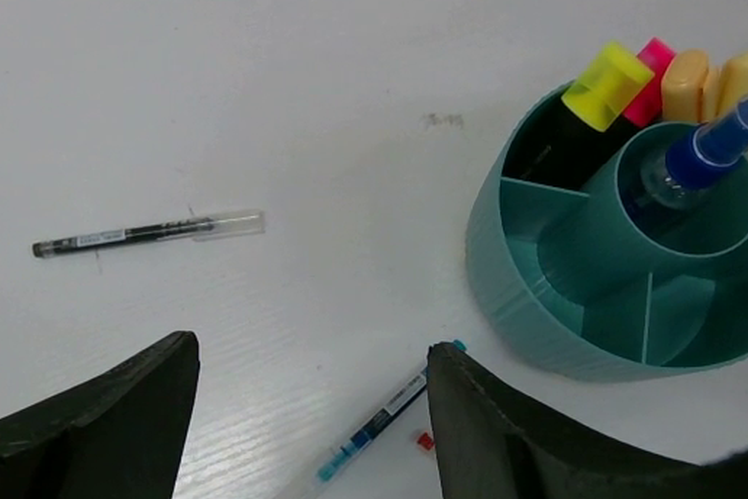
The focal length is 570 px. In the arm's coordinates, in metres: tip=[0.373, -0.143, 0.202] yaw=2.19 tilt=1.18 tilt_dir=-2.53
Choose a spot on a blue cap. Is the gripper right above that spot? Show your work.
Blue cap: pixel (697, 160)
Spot straight below the gripper: (319, 410)
Gap right in the image ≈ 0.151 m
Gap up in the image ≈ 0.085 m
Image right, in the arm's axes = (cos(yaw), sin(yaw)) = (cos(2.19), sin(2.19)) = (-0.580, 0.814)
Image up, in the arm's axes = (-sin(yaw), cos(yaw)) = (-0.814, -0.580)
Move = gap right × image right + gap up × image up = 0.151 × (-0.580, 0.814) + 0.085 × (-0.814, -0.580) = (-0.157, 0.074) m
New position = tip + move = (0.373, -0.143) + (-0.157, 0.074) = (0.216, -0.069) m
Distance to move = √((-0.157)² + 0.074²) = 0.174 m
Lined up (within 0.02 m)? 0.174 ≥ 0.02, so no
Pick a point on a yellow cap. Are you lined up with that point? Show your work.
Yellow cap: pixel (616, 76)
Spot straight below the gripper: (319, 410)
Gap right in the image ≈ 0.136 m
Gap up in the image ≈ 0.139 m
Image right, in the arm's axes = (cos(yaw), sin(yaw)) = (cos(2.19), sin(2.19)) = (-0.580, 0.814)
Image up, in the arm's axes = (-sin(yaw), cos(yaw)) = (-0.814, -0.580)
Move = gap right × image right + gap up × image up = 0.136 × (-0.580, 0.814) + 0.139 × (-0.814, -0.580) = (-0.192, 0.030) m
New position = tip + move = (0.373, -0.143) + (-0.192, 0.030) = (0.181, -0.113) m
Distance to move = √((-0.192)² + 0.030²) = 0.194 m
Lined up (within 0.02 m)? 0.194 ≥ 0.02, so no
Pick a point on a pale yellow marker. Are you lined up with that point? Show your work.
Pale yellow marker: pixel (682, 84)
Spot straight below the gripper: (319, 410)
Gap right in the image ≈ 0.154 m
Gap up in the image ≈ 0.123 m
Image right, in the arm's axes = (cos(yaw), sin(yaw)) = (cos(2.19), sin(2.19)) = (-0.580, 0.814)
Image up, in the arm's axes = (-sin(yaw), cos(yaw)) = (-0.814, -0.580)
Move = gap right × image right + gap up × image up = 0.154 × (-0.580, 0.814) + 0.123 × (-0.814, -0.580) = (-0.189, 0.054) m
New position = tip + move = (0.373, -0.143) + (-0.189, 0.054) = (0.184, -0.089) m
Distance to move = √((-0.189)² + 0.054²) = 0.197 m
Lined up (within 0.02 m)? 0.197 ≥ 0.02, so no
